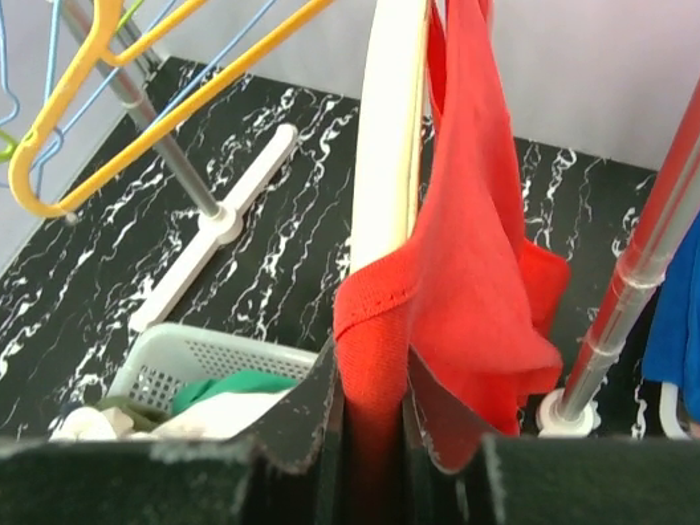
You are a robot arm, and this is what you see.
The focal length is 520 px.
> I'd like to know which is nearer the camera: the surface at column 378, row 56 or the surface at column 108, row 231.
the surface at column 378, row 56
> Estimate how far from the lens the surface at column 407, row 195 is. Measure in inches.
4.1 inches
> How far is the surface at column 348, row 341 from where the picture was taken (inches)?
3.9 inches
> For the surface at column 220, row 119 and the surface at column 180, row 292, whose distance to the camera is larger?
the surface at column 220, row 119
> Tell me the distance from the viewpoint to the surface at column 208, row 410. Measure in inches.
19.2 inches
